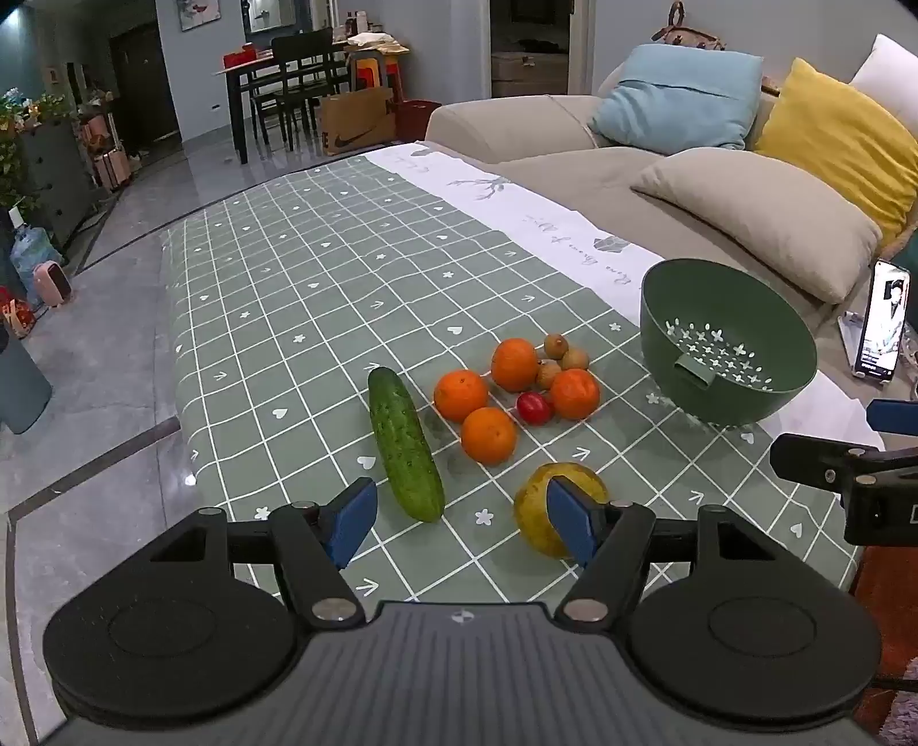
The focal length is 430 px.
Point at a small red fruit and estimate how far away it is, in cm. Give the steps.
Pixel: (533, 407)
Edge pixels: (520, 395), (547, 422)
Span in the image = √((547 - 520)² + (422 - 395)²) = 38 px
Real span ≈ 3.2 cm
Depth = focal length × real span / span in the image = 430 × 3.2 / 38 = 36.2 cm
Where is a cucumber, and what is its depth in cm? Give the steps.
Pixel: (403, 446)
Edge pixels: (380, 453), (424, 438)
Span in the image = √((424 - 380)² + (453 - 438)²) = 46 px
Real span ≈ 3.5 cm
Depth = focal length × real span / span in the image = 430 × 3.5 / 46 = 32.7 cm
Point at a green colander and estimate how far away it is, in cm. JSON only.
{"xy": [724, 345], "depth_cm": 42.5}
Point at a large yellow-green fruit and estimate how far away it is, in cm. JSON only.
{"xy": [531, 508], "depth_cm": 26.2}
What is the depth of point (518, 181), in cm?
75.8
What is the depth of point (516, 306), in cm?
47.7
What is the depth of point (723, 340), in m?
0.427
